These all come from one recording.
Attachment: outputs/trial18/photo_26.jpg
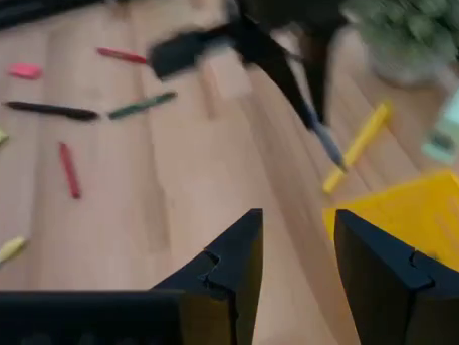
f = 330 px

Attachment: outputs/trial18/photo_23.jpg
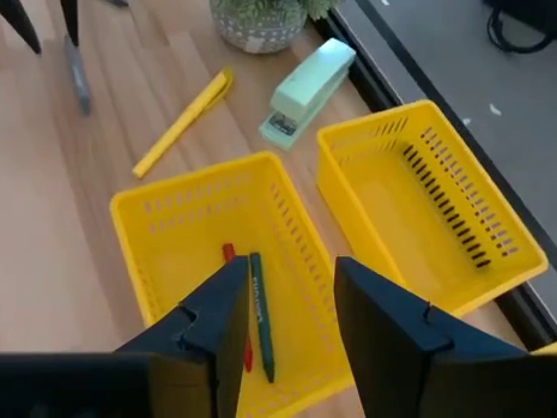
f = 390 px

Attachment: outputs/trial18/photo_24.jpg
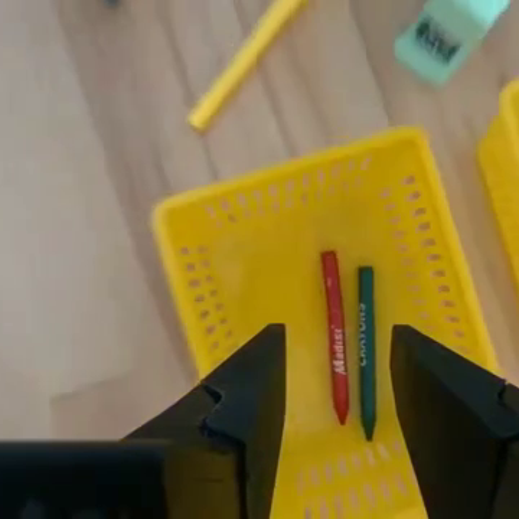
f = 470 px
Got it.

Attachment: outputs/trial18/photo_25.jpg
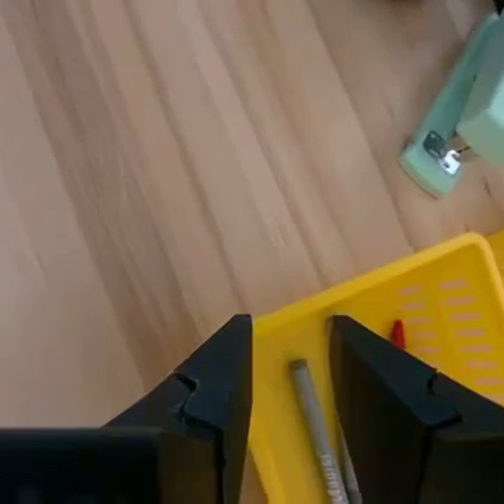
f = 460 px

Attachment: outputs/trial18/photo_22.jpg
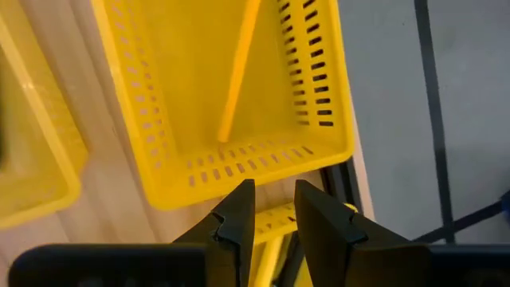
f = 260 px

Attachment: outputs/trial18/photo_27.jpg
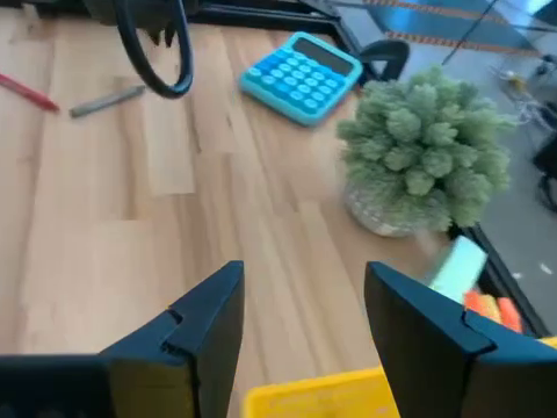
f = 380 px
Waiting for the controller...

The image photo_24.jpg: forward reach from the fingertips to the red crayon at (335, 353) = 10.6 cm
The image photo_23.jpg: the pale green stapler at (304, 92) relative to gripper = 2.3 cm to the right, 3.1 cm up, 21.9 cm forward
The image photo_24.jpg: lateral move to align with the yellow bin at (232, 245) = 4.5 cm to the left
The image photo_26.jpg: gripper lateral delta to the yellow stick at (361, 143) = 8.1 cm to the right
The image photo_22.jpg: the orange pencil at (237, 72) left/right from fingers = 2.1 cm to the left
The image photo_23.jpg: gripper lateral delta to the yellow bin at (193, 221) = 6.0 cm to the left
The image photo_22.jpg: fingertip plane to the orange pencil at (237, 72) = 8.8 cm
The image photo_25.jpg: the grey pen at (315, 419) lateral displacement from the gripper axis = 1.6 cm to the right
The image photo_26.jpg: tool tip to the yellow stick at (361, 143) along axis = 23.4 cm
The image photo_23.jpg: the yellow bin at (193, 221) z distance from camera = 28.8 cm
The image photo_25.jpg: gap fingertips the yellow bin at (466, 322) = 11.3 cm
